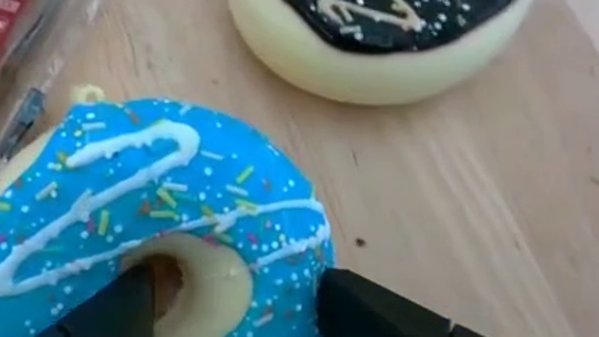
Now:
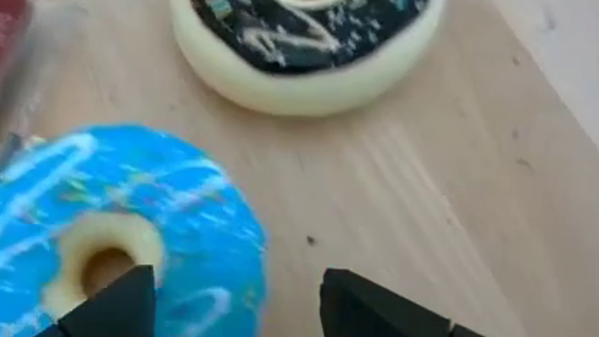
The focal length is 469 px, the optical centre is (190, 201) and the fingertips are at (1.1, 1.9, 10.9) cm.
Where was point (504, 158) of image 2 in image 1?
[575, 174]
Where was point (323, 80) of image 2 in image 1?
[399, 63]
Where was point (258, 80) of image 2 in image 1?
[326, 56]
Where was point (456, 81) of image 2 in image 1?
[526, 87]
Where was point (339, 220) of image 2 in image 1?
[393, 223]
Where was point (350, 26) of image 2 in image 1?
[437, 5]
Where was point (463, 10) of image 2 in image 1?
[540, 11]
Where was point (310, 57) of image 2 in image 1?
[390, 34]
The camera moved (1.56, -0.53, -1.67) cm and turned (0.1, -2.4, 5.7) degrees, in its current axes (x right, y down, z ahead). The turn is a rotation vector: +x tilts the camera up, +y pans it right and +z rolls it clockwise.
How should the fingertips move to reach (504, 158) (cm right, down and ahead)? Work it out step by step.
In image 1: (575, 174)
Lens distortion: small
With the camera's turn undone = (575, 174) rotated by (-0.1, 2.4, -5.7) degrees = (604, 133)
Parallax in x = 604 - 504 = 100 px
Pixels from centre = 604 - 190 = 414 px
Depth = (focal length * move right - pixels from centre * move ahead) / parallax = (469 * 1.56 - 414 * (-1.67)) / 100 = (731.64 - (-691.38)) / 100 = 1423.02 / 100 = 14.2 cm
Right of the camera = (x - centre x) * depth / focal length = (504 - 190) * 14.2 / 469 = 9.5 cm
Down from the camera = (y - centre y) * depth / focal length = (158 - 201) * 14.2 / 469 = -1.3 cm
Offset = (right, down, depth) - fingertips = (9.5, -1.3, 14.2) - (1.1, 1.9, 10.9) = (8.4, -3.2, 3.3) cm
Is that point where the fingertips would close? no
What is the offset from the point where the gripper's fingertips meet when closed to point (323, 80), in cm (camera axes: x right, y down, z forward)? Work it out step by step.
In image 1: (399, 63)
Lens distortion: small
With the camera's turn undone = (399, 63) rotated by (-0.1, 2.4, -5.7) degrees = (408, 40)
Parallax in x = 408 - 323 = 85 px
Pixels from centre = 408 - 190 = 218 px
Depth = (focal length * move right - pixels from centre * move ahead) / parallax = (469 * 1.56 - 218 * (-1.67)) / 85 = (731.64 - (-364.06)) / 85 = 1095.7 / 85 = 12.9 cm
Right of the camera = (x - centre x) * depth / focal length = (323 - 190) * 12.9 / 469 = 3.7 cm
Down from the camera = (y - centre y) * depth / focal length = (80 - 201) * 12.9 / 469 = -3.3 cm
Offset = (right, down, depth) - fingertips = (3.7, -3.3, 12.9) - (1.1, 1.9, 10.9) = (2.6, -5.2, 2.0) cm
Is that point where the fingertips would close? no
